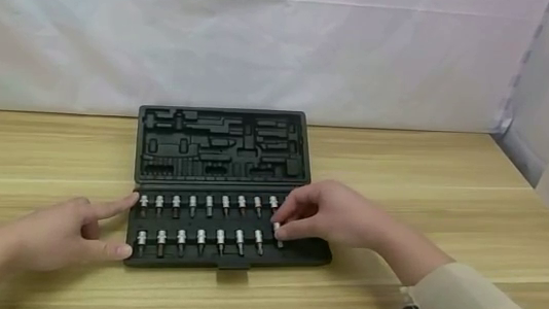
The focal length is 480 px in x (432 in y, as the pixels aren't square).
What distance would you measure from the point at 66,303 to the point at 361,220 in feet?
1.036

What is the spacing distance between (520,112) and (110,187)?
0.698 metres

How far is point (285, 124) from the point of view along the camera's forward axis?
2.290ft

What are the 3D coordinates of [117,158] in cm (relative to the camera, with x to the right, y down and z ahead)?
(-21.9, 0.7, 65.4)

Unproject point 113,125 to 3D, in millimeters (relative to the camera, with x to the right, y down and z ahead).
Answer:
(-244, -49, 709)

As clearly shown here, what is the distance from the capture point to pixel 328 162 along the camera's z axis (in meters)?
0.756

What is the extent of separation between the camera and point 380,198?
2.306 ft

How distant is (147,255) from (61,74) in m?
0.328

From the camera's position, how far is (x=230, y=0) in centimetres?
66.7

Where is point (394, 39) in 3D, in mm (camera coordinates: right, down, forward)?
(184, -196, 734)

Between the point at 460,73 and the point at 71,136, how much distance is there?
0.616 metres

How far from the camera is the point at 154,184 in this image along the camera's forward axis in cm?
61.9

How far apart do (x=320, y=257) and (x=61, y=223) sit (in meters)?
0.293

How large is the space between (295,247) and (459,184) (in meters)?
0.309

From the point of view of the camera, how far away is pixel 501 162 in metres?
0.813

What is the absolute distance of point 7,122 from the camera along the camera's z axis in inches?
26.58

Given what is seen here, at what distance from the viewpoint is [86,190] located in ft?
1.962

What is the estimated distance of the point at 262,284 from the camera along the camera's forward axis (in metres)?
0.554
